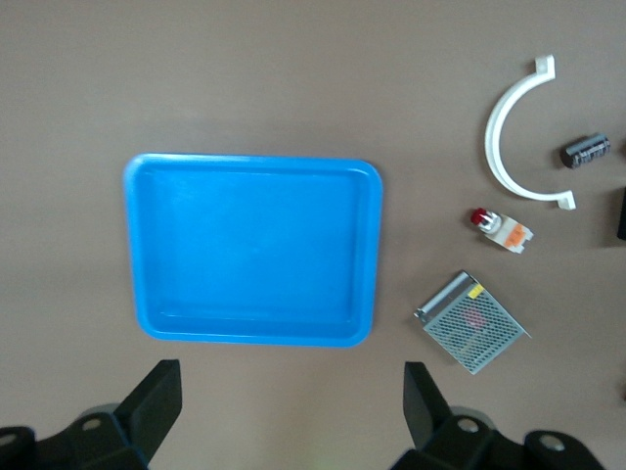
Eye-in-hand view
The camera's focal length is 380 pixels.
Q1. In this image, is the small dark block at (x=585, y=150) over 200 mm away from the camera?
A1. yes

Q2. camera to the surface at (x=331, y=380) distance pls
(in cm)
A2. The distance from the camera to the surface at (x=331, y=380) is 59 cm.

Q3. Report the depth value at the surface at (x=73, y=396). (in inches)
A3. In camera coordinates, the surface at (x=73, y=396) has a depth of 24 in.

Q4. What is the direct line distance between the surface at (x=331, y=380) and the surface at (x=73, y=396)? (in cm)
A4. The segment joining the surface at (x=331, y=380) and the surface at (x=73, y=396) has a length of 41 cm.

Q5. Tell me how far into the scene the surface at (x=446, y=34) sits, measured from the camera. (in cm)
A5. The camera is separated from the surface at (x=446, y=34) by 47 cm.

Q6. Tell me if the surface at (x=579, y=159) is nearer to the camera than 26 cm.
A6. no

